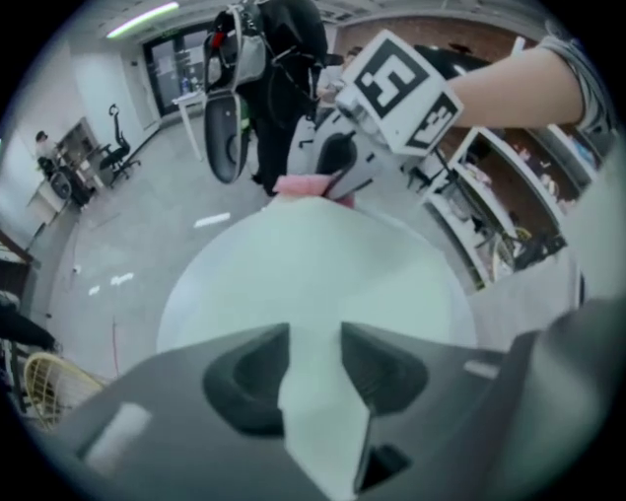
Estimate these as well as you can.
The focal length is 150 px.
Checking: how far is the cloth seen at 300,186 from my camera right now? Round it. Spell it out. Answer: Seventeen centimetres.
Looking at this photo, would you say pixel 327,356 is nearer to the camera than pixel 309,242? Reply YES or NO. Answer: YES.
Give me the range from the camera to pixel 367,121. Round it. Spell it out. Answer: Eleven centimetres.
